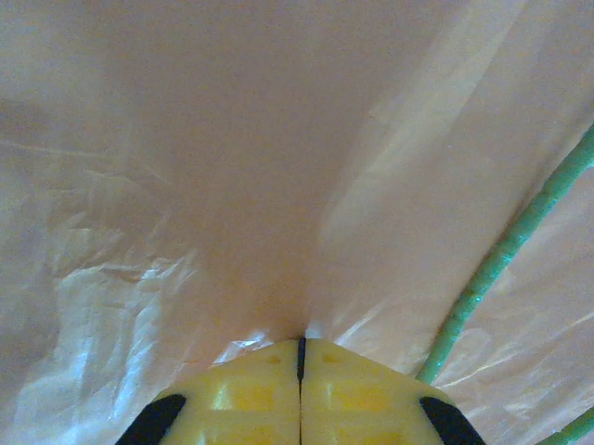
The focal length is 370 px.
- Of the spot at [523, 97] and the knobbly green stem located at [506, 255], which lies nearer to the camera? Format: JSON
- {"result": "spot at [523, 97]"}
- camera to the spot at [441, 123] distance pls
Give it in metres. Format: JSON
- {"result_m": 0.073}
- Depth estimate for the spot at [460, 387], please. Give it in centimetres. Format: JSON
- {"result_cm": 13.0}
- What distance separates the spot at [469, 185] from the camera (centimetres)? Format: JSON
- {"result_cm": 8.4}
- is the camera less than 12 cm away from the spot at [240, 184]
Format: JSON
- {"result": true}
